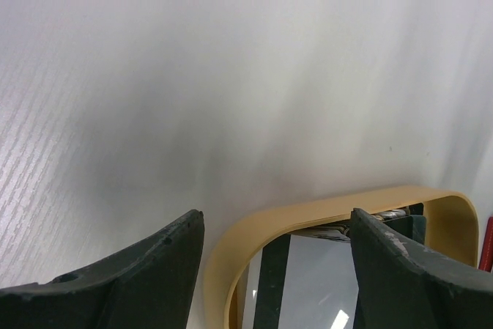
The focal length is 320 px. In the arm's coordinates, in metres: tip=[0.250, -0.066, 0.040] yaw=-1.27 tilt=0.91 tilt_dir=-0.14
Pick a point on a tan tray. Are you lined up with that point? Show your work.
Tan tray: pixel (448, 208)
Going straight down, the gripper lands at: (246, 205)
Gap right in the image ≈ 0.155 m
Gap up in the image ≈ -0.014 m
Image right, in the arm's axes = (cos(yaw), sin(yaw)) = (cos(-1.27), sin(-1.27)) = (0.296, -0.955)
Image up, in the arm's axes = (-sin(yaw), cos(yaw)) = (0.955, 0.296)
Move = gap right × image right + gap up × image up = 0.155 × (0.296, -0.955) + (-0.014) × (0.955, 0.296) = (0.033, -0.152) m
Target = tip + move = (0.250, -0.066) + (0.033, -0.152) = (0.283, -0.218) m
Distance to move = √(0.033² + (-0.152)²) = 0.156 m
Lined up (within 0.02 m)? 0.156 ≥ 0.02, so no
